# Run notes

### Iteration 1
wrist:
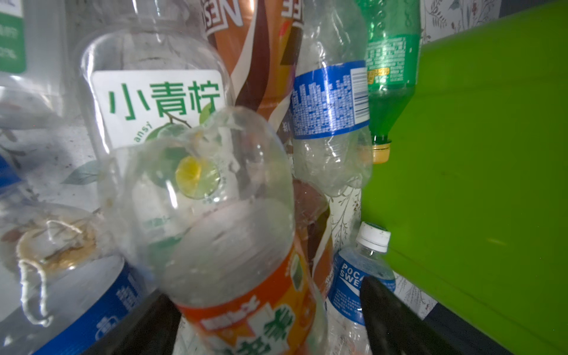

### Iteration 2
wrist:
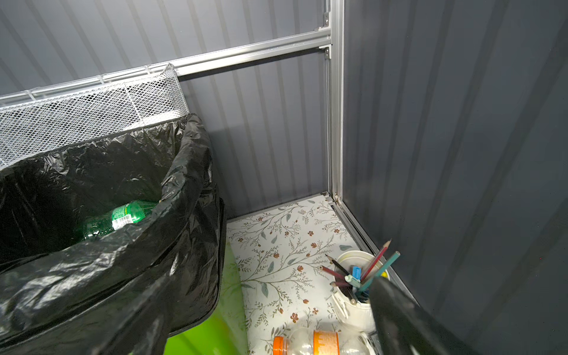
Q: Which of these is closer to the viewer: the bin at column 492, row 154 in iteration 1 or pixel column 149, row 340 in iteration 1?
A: Pixel column 149, row 340 in iteration 1
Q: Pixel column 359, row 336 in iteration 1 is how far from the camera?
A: About 19.8 cm
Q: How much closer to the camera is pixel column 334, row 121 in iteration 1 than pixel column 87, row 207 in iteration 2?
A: 24.8 cm
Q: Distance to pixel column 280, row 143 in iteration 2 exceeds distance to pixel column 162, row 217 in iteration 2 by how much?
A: About 46.3 cm
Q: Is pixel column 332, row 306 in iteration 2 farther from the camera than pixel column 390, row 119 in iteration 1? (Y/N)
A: Y
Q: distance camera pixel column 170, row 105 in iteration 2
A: About 44.8 cm
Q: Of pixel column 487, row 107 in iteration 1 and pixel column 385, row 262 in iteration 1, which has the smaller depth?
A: Pixel column 487, row 107 in iteration 1
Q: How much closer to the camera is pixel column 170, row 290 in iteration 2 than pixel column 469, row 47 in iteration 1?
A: 5.9 cm
